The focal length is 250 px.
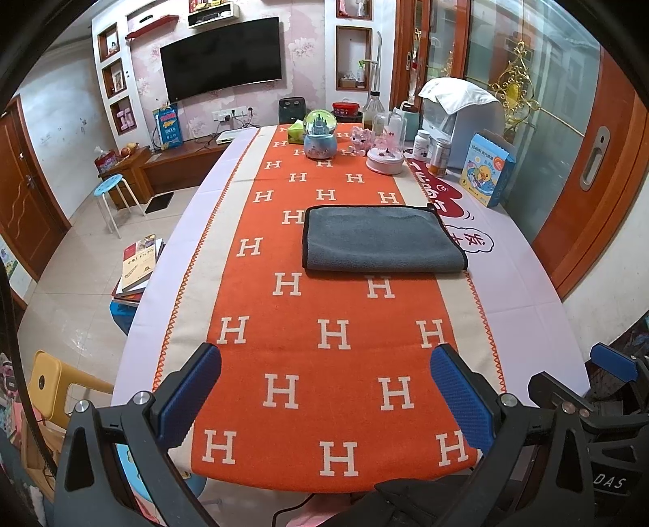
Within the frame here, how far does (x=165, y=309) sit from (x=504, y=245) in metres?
0.72

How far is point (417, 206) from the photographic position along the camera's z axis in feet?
1.80

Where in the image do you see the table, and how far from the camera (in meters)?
(523,280), 0.408 meters

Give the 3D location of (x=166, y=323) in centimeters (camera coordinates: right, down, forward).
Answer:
(-26.2, 8.2, 35.4)

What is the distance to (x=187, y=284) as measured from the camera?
0.41 meters

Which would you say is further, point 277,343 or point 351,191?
point 351,191

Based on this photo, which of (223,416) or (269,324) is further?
(269,324)

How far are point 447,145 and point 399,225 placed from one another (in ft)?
1.12

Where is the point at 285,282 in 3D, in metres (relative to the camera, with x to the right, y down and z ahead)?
(-0.062, 0.014, 0.409)

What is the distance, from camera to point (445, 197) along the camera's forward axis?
0.58 metres

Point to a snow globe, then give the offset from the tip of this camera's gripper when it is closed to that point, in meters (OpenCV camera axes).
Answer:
(319, 136), offset (-0.011, -0.435, 0.516)

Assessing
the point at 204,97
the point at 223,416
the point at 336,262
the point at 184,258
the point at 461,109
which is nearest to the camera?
the point at 223,416

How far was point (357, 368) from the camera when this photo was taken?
0.32m

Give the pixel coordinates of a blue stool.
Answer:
(108, 184)

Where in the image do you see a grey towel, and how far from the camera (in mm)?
(381, 239), 457 mm

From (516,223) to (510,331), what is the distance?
0.52 metres

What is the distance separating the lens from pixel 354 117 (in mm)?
1706

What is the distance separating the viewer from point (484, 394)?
6.6 cm

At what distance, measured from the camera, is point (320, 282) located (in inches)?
16.08

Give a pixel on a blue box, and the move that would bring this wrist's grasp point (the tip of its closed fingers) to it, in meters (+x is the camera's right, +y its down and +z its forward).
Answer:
[486,170], offset (0.436, -0.311, 0.388)

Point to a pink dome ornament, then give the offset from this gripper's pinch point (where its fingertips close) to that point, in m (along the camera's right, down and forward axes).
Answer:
(385, 156), offset (0.172, -0.360, 0.490)

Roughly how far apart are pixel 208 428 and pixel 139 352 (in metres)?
0.18

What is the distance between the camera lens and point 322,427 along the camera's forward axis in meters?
0.27
